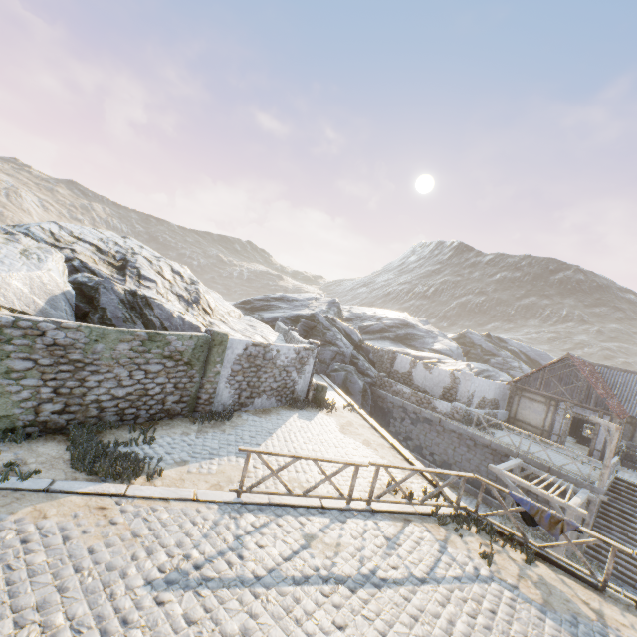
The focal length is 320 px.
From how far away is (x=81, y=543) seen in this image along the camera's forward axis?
5461 millimetres

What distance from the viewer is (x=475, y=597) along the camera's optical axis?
6414 mm

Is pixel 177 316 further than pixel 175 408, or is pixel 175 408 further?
pixel 177 316

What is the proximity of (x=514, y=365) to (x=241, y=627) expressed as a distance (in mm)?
41164

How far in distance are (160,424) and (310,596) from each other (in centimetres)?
716

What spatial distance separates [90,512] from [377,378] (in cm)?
2116

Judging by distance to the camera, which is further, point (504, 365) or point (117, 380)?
point (504, 365)

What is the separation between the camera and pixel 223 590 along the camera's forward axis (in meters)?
5.25

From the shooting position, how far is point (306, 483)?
905cm

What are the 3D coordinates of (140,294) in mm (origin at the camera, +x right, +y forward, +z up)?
(-7116, 12758, 977)

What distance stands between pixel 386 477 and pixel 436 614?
483 centimetres

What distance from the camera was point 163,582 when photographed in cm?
514

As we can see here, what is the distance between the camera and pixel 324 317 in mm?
27844

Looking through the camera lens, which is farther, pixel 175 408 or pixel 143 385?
pixel 175 408

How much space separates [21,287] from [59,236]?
809 centimetres

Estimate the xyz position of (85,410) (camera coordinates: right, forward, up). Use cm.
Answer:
(-655, 894, -258)

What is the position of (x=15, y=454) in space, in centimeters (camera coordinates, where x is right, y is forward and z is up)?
(-695, 730, -311)

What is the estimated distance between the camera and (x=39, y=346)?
7906mm

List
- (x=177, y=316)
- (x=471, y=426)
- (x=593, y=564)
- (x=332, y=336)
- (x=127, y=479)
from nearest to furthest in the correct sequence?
(x=127, y=479), (x=177, y=316), (x=593, y=564), (x=471, y=426), (x=332, y=336)

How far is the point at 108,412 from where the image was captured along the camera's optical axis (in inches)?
371

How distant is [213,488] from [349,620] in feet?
13.4

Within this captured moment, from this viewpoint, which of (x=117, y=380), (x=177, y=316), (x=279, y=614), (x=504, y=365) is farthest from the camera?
(x=504, y=365)

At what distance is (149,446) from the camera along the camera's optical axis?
8.99 m
